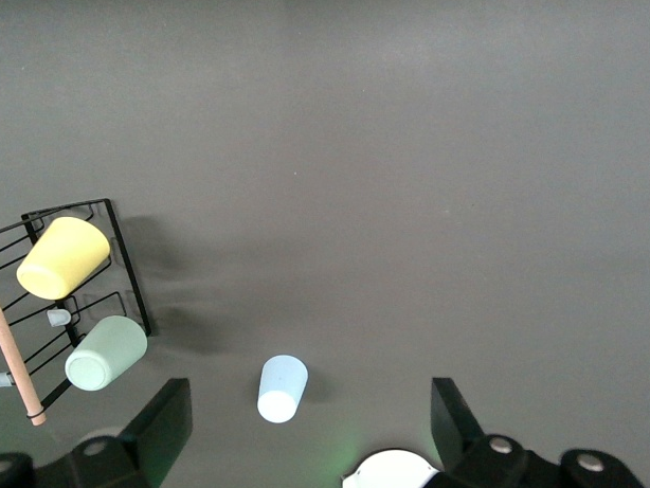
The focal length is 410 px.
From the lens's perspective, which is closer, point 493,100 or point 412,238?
point 493,100

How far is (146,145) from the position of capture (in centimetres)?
57.5

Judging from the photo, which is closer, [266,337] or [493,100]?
[493,100]

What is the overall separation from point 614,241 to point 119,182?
0.727m

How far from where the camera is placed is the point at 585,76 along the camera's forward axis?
0.526m

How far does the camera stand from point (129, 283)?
2.099 ft

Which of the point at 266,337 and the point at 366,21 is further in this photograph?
the point at 266,337

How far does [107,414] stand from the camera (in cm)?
72.0

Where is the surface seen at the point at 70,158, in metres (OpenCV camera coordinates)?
(-0.363, -0.122, 0.585)

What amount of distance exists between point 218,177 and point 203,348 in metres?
0.285

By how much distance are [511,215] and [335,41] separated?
34.2 cm

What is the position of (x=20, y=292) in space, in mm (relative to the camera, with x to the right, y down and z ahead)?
(-485, 78, 652)

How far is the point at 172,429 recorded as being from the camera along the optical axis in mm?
135

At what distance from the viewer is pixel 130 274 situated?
632mm

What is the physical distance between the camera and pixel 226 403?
703 millimetres

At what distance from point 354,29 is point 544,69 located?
252mm

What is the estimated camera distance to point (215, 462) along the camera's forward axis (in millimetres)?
744

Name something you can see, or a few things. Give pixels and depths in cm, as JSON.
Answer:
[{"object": "blue cup", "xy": [282, 387], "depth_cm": 59.5}]
